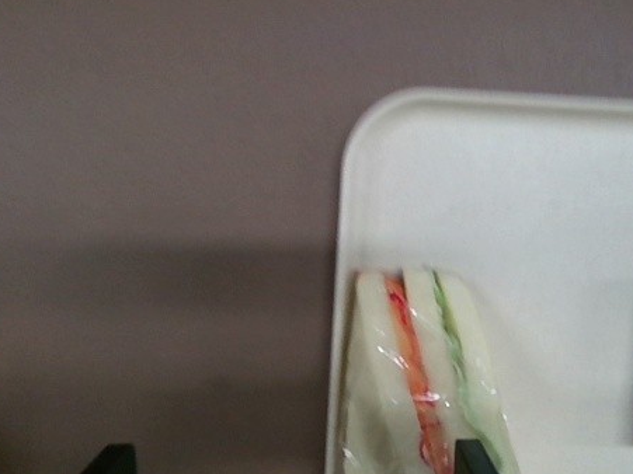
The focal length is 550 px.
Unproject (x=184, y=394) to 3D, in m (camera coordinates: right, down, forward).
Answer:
(-0.062, 0.076, 0.262)

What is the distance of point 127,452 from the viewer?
0.466ft

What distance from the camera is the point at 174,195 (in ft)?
0.834

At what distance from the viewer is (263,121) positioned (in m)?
0.245

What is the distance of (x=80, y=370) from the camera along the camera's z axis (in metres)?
0.269

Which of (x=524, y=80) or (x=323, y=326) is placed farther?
(x=323, y=326)

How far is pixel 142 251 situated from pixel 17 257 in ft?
0.201

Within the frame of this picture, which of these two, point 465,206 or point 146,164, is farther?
point 146,164

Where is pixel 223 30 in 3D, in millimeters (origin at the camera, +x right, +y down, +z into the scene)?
(-39, -89, 244)

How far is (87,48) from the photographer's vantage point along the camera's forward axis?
254 millimetres

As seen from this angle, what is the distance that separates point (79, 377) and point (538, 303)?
0.718ft

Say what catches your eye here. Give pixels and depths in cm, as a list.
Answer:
- sandwich [416, 446]: 19.0 cm
- tray [573, 206]: 22.6 cm

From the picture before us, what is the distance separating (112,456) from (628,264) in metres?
0.210

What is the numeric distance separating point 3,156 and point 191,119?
3.56 inches

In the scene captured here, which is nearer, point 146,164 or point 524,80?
point 524,80

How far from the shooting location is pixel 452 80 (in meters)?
0.231

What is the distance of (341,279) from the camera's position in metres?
0.238

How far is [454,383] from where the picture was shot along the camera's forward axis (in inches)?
7.99
